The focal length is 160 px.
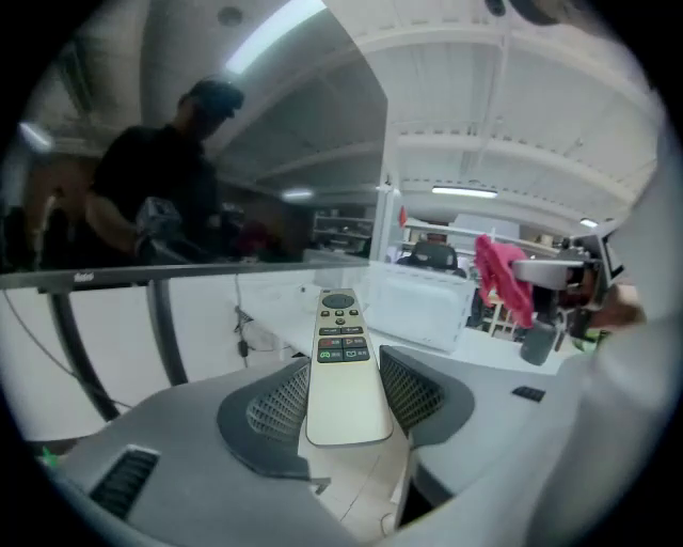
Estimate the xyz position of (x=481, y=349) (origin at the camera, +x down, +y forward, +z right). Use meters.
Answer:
(0.312, 0.480, 0.546)

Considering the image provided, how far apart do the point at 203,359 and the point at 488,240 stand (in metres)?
1.11

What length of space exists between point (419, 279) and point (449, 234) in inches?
152.60

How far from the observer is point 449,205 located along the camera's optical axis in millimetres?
3259

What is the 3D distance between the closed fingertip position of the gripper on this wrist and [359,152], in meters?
0.46

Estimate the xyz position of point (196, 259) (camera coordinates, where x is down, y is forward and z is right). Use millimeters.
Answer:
(-13, 142, -163)

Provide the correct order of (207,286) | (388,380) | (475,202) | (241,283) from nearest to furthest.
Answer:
(388,380), (207,286), (241,283), (475,202)

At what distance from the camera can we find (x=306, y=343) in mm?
456

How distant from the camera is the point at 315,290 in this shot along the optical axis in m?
1.00

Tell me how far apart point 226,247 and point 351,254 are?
1.025 feet

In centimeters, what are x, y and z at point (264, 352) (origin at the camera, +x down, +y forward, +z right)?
(52.9, 92.1, -51.7)

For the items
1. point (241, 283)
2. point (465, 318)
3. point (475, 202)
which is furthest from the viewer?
point (475, 202)

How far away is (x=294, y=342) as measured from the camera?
17.90 inches

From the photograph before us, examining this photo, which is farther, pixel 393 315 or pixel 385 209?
pixel 385 209

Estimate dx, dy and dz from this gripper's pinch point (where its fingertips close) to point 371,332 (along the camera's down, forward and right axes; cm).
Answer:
(17.6, 46.0, 9.7)

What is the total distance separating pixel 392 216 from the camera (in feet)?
3.32

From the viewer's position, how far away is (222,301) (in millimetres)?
669

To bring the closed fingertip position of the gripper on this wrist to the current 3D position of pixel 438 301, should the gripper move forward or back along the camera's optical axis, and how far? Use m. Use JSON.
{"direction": "forward", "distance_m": 0.346}

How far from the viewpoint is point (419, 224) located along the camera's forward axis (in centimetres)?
351.6

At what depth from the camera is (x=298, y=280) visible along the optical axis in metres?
1.09

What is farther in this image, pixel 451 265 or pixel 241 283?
pixel 451 265

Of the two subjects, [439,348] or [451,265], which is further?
[451,265]

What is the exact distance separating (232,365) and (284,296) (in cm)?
54.5

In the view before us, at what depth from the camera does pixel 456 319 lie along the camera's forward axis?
435 mm

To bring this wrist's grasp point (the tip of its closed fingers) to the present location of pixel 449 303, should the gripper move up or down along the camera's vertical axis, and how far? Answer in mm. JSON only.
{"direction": "down", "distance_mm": 49}

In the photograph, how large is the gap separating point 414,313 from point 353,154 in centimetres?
50.6

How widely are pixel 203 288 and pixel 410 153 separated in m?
3.25
